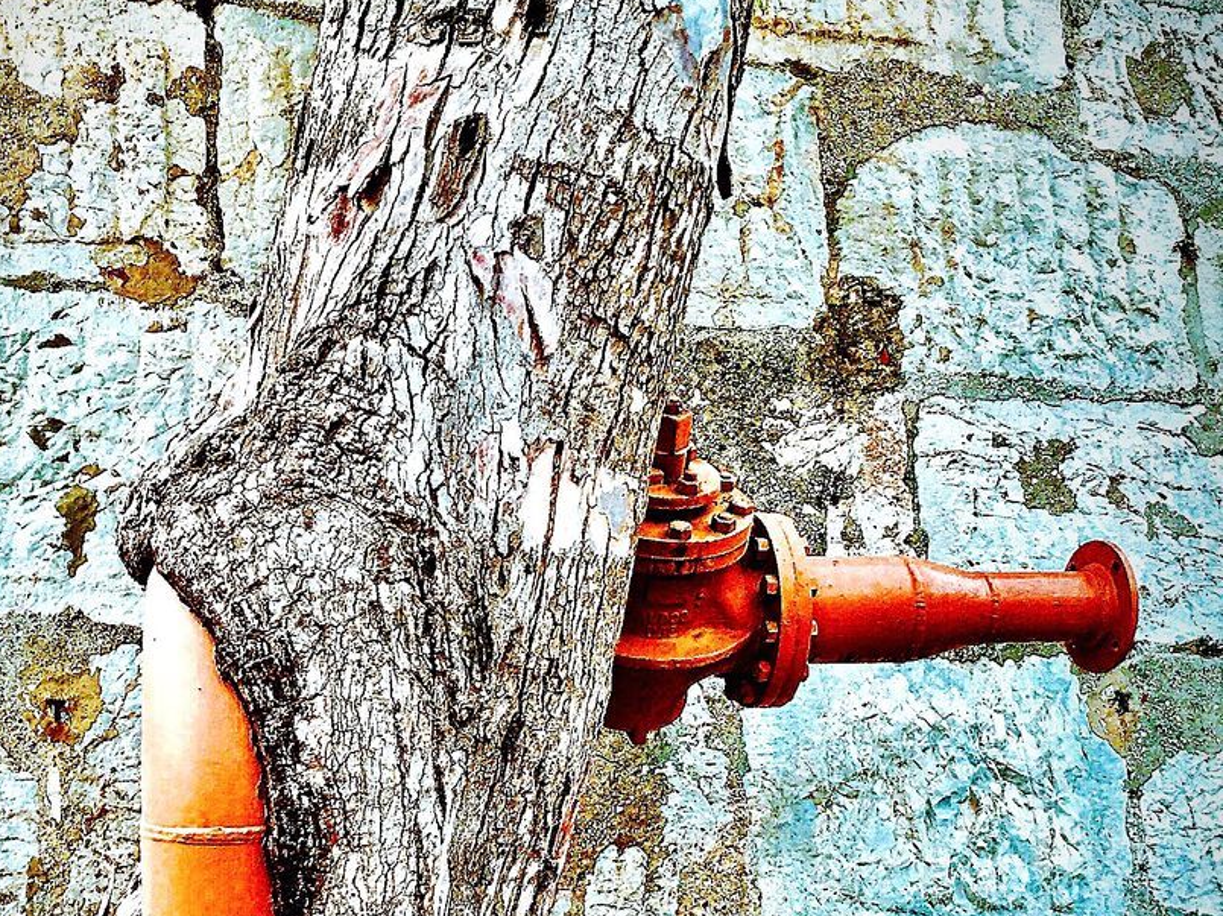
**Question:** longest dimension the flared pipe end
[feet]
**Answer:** 0.4 feet

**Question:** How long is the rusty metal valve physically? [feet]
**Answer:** 1.5 feet

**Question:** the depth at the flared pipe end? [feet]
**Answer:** 6.3 feet

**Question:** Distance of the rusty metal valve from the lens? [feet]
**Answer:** 5.9 feet

